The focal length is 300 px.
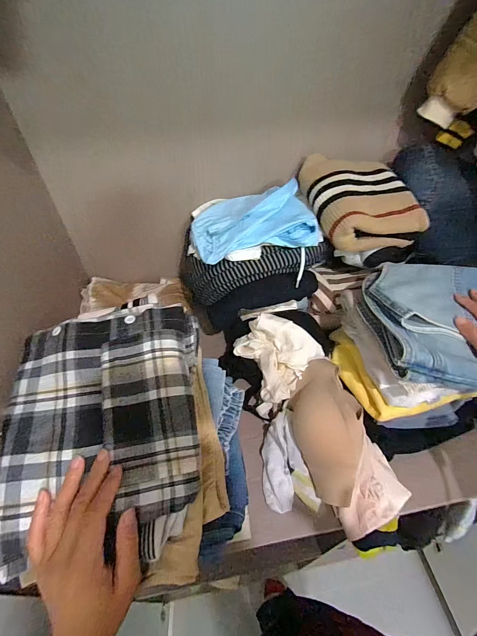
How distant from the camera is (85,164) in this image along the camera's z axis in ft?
1.783

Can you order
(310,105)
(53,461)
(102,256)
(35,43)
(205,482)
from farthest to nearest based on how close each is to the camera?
1. (102,256)
2. (310,105)
3. (35,43)
4. (205,482)
5. (53,461)

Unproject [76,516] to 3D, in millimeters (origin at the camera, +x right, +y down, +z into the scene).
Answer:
(-142, 174, 265)

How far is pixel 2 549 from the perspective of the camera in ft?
0.868

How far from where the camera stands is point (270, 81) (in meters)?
0.523

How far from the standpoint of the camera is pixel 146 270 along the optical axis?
71.9cm

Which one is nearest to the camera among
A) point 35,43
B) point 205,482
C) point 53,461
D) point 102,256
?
point 53,461

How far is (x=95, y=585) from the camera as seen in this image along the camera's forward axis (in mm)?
245

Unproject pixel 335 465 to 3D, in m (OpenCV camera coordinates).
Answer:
(0.139, 0.210, 0.430)

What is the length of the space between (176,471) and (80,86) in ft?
1.846

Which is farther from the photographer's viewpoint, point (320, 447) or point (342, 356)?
point (342, 356)

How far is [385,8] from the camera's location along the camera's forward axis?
1.566ft

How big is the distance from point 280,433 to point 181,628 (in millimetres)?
1000

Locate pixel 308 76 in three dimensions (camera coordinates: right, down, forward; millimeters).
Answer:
(122, -424, 530)

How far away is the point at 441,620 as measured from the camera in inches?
40.06

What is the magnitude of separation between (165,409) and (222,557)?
105.4 centimetres

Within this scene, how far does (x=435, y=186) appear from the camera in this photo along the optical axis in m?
0.536

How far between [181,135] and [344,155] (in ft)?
1.072

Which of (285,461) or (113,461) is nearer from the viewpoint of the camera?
(113,461)

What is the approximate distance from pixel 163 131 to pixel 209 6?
0.593 ft

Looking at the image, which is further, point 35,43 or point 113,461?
point 35,43

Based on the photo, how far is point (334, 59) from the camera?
0.521 meters

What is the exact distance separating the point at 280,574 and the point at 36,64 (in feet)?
4.783
